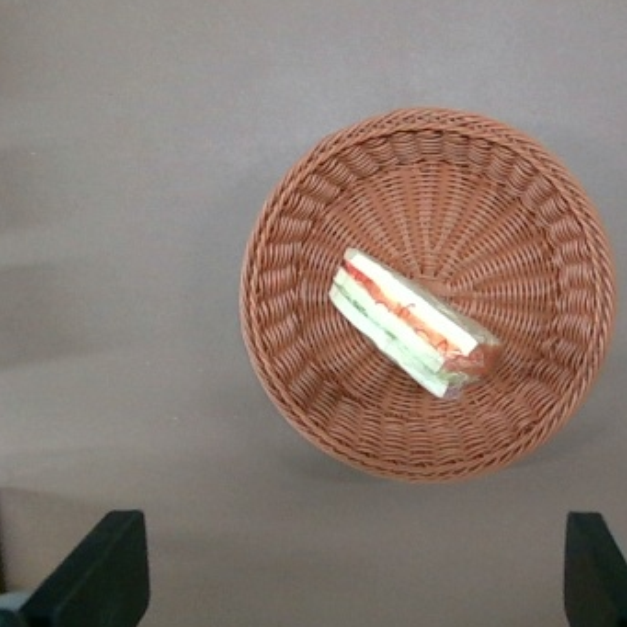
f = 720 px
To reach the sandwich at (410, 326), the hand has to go right.
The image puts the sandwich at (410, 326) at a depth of fifty-one centimetres.
